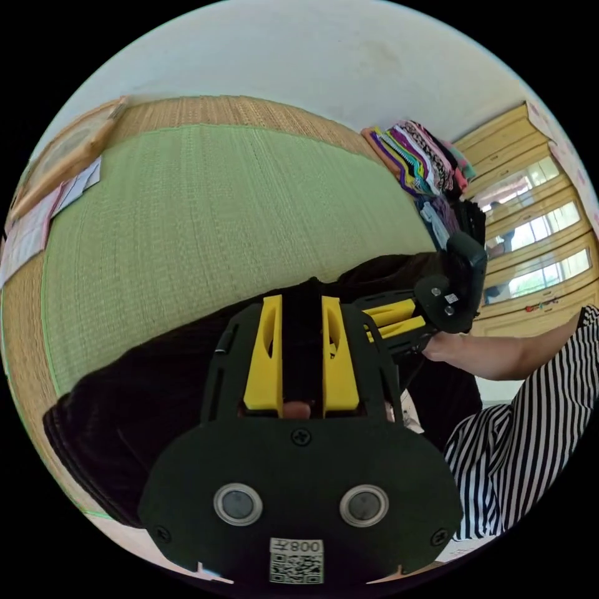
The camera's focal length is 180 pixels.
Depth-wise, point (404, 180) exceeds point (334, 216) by 321 mm.
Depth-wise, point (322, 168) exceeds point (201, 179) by 170 mm.
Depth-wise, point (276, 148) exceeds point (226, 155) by 70 mm.
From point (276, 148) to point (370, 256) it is 376 mm.
